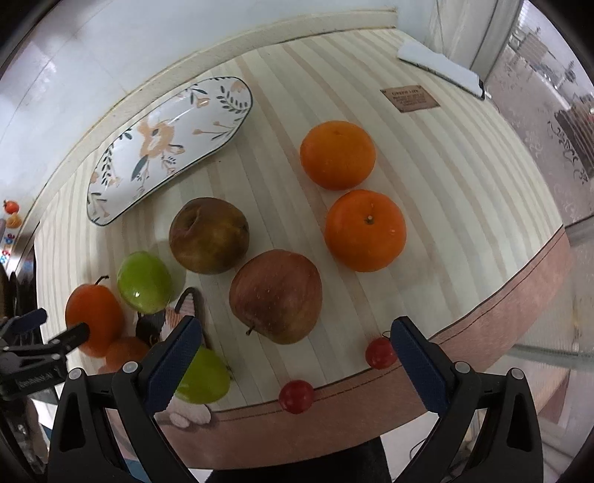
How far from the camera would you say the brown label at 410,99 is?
22.3 cm.
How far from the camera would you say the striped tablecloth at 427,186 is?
19.7 cm.
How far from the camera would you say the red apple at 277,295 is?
14.2 cm.
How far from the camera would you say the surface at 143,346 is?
17.9 cm.
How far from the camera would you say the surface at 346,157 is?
16.6 cm.
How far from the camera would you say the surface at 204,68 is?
27.9 cm.
